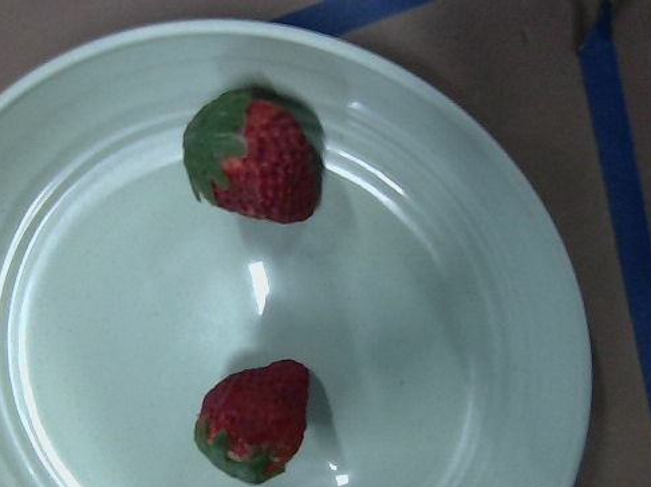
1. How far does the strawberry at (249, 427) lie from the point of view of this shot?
17.5 cm or so.
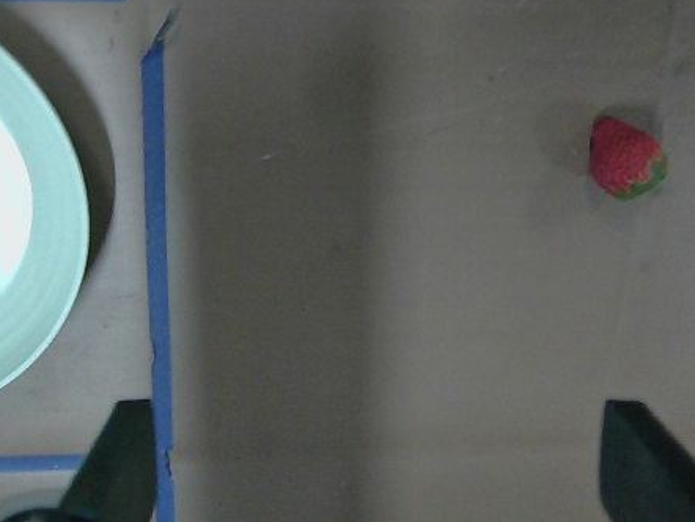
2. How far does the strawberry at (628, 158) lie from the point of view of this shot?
33.3 cm or so.
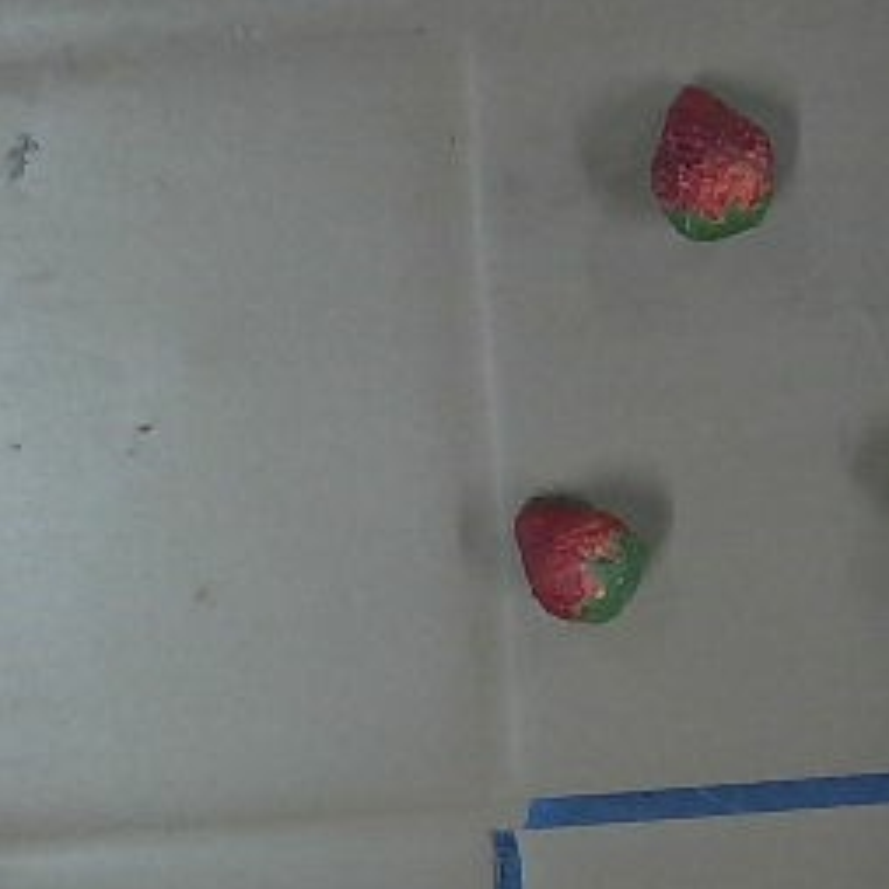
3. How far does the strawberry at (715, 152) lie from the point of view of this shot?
40.9 cm or so.
